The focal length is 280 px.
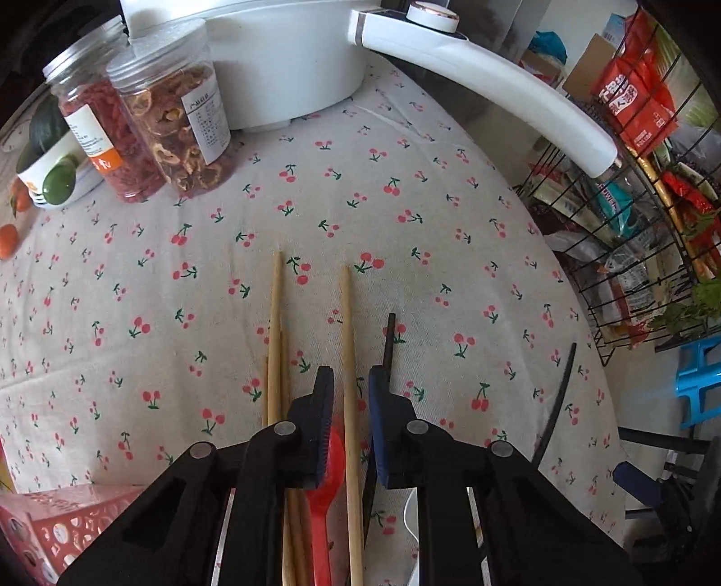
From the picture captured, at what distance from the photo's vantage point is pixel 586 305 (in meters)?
0.29

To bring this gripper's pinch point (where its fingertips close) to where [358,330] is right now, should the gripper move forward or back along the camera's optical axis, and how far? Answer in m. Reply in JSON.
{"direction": "forward", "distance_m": 0.023}

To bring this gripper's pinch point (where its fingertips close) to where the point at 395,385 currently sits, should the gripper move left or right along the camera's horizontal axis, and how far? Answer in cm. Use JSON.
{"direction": "right", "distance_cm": 2.4}

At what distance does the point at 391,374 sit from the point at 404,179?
0.465ft

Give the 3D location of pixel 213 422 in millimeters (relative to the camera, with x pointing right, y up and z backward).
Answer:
(-76, -65, -128)

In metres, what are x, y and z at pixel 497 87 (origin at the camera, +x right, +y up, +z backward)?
(0.094, 0.141, -0.119)

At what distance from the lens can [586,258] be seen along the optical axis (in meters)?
0.26

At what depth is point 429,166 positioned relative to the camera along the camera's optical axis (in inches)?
7.88

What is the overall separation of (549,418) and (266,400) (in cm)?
18.4

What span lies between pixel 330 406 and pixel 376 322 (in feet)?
0.23

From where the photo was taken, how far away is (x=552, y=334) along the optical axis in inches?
6.51

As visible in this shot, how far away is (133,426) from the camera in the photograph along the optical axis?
11.7 cm

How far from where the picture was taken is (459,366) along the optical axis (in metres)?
0.15

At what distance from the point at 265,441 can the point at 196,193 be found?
0.590 feet

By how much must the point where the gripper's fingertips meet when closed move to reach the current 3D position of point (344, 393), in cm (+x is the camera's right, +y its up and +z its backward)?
(-0.4, -1.2, -1.1)

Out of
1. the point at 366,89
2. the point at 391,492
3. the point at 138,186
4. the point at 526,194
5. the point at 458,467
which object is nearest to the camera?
the point at 458,467

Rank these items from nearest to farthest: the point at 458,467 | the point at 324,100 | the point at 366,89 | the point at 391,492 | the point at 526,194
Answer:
the point at 458,467 < the point at 391,492 < the point at 324,100 < the point at 366,89 < the point at 526,194

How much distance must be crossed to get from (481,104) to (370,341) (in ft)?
3.18

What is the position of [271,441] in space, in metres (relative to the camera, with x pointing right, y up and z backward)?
(-0.023, -0.039, -0.069)

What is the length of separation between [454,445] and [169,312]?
0.16 metres

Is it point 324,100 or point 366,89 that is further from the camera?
point 366,89

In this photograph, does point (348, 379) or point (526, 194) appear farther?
point (526, 194)

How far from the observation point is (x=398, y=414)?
8.7 cm

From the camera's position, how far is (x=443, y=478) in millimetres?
57

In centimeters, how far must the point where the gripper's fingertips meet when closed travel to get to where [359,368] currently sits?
1.7

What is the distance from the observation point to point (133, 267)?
5.75 inches

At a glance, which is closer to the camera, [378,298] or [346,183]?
[378,298]
